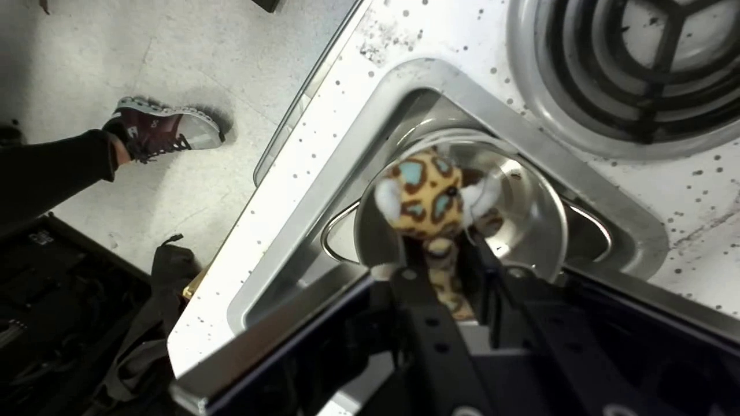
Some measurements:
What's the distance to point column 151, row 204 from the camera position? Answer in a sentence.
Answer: That's 0.975m.
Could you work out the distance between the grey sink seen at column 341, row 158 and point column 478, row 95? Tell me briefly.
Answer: ~0.082m
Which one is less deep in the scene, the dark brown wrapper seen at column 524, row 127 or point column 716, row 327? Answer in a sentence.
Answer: I can't spot any dark brown wrapper.
